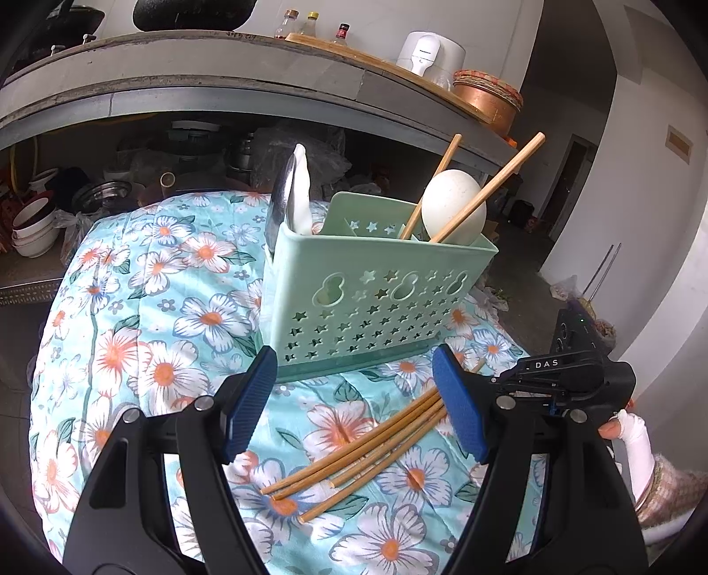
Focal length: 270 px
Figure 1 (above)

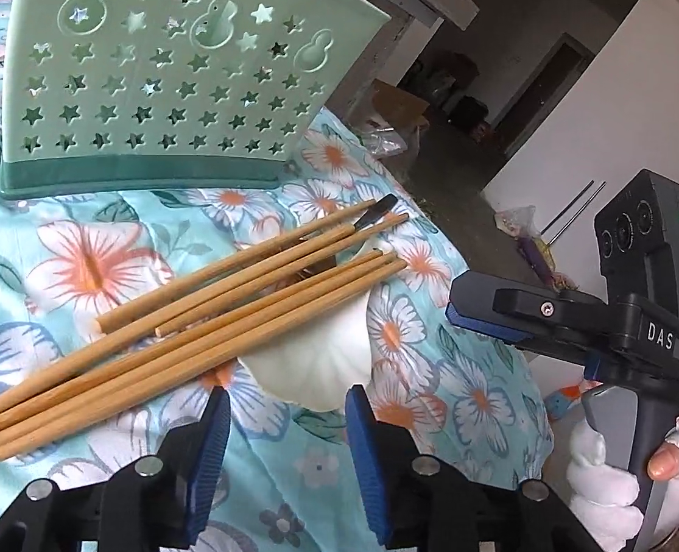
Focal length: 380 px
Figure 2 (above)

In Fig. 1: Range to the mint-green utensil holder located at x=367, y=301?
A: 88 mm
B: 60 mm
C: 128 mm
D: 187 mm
D
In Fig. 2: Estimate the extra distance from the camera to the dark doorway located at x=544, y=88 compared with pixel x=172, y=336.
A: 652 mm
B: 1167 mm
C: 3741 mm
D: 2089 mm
C
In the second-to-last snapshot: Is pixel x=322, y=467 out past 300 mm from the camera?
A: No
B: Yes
A
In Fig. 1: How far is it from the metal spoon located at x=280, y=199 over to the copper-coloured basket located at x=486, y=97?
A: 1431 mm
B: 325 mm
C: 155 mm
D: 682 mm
D
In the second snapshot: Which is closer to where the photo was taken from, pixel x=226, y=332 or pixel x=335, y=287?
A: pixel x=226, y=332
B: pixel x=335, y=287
A
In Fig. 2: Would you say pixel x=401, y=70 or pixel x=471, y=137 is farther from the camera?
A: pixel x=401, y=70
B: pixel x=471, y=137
B
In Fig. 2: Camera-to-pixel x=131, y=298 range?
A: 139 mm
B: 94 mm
A
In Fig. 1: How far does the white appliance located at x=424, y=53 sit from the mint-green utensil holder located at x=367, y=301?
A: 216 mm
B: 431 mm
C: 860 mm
C
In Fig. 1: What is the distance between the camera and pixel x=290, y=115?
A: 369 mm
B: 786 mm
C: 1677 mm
A
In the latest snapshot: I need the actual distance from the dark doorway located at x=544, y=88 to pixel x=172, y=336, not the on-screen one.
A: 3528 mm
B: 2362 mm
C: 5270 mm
C
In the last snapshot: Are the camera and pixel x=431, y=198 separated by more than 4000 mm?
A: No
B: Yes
A
